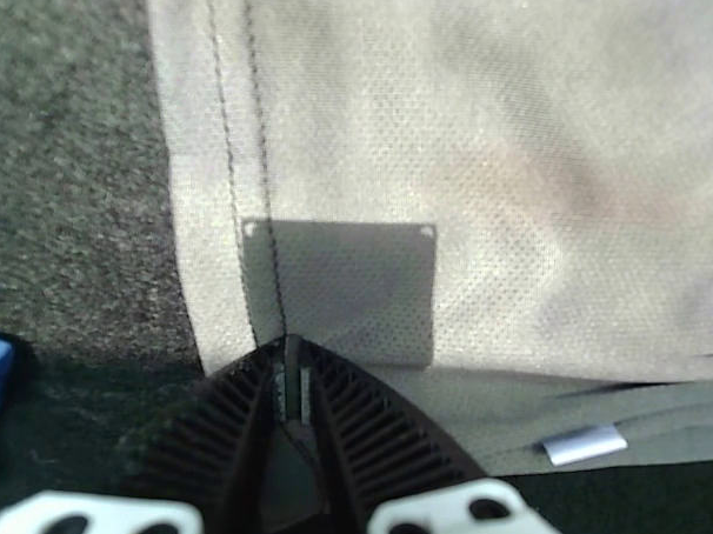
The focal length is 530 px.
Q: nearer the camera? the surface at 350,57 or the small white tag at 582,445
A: the surface at 350,57
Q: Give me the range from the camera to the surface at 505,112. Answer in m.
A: ~0.116 metres
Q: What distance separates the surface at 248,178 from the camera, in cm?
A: ~11.2 centimetres
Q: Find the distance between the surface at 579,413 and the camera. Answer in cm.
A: ~13.8 centimetres
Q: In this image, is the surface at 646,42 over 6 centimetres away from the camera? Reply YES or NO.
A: YES
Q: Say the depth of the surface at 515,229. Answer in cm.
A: ~12.0 centimetres
